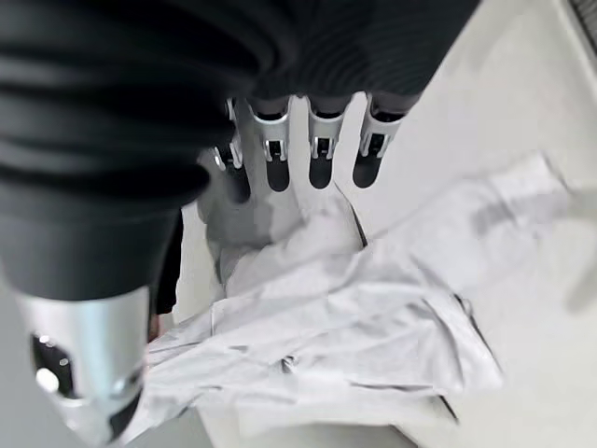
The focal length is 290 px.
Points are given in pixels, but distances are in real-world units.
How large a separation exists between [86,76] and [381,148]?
0.139 meters

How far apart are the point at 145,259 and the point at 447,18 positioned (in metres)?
0.081

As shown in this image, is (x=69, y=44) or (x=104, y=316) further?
(x=104, y=316)

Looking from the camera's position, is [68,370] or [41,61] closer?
[41,61]

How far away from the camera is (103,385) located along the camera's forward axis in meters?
0.071

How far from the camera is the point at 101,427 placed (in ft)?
0.251

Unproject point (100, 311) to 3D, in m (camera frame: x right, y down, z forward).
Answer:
(-0.039, 0.015, 0.062)

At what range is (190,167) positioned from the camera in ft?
0.199

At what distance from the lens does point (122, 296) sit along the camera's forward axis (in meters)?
0.064

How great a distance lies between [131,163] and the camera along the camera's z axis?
0.168ft

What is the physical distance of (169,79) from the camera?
0.157ft

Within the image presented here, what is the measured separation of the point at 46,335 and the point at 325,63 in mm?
86

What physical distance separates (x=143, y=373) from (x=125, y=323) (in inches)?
0.86

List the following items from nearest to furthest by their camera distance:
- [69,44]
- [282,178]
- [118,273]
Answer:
1. [69,44]
2. [118,273]
3. [282,178]

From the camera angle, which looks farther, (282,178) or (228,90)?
(282,178)

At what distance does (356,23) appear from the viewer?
60 mm

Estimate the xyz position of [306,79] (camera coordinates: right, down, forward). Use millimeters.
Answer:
(5, -39, 72)

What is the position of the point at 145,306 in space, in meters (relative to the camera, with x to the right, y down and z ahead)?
(-0.034, 0.016, 0.071)

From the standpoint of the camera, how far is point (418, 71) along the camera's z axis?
74 millimetres

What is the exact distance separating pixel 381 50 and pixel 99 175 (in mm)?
64

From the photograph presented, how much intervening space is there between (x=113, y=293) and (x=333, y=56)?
0.071 meters

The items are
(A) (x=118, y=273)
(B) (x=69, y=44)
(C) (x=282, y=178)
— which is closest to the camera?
(B) (x=69, y=44)

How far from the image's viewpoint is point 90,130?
0.146ft
